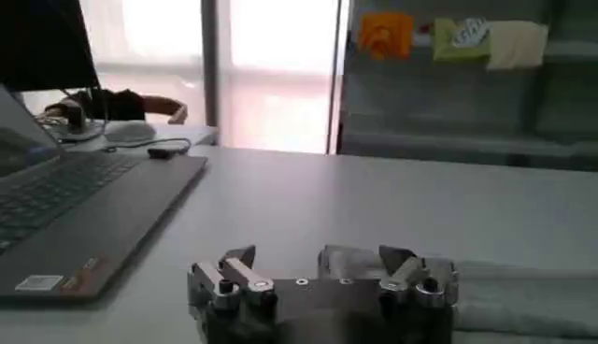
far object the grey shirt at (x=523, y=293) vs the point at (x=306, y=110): the point at (x=306, y=110)
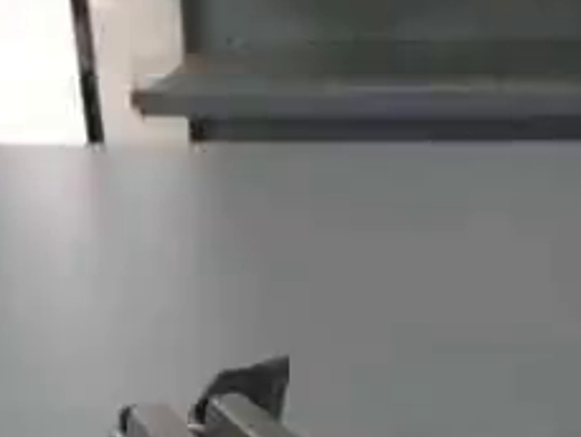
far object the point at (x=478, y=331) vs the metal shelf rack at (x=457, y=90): the metal shelf rack at (x=457, y=90)
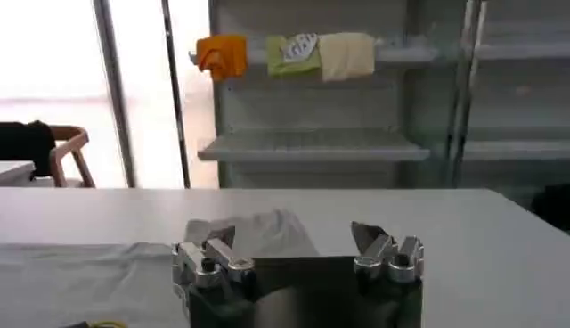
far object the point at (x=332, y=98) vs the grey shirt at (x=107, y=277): the point at (x=332, y=98)
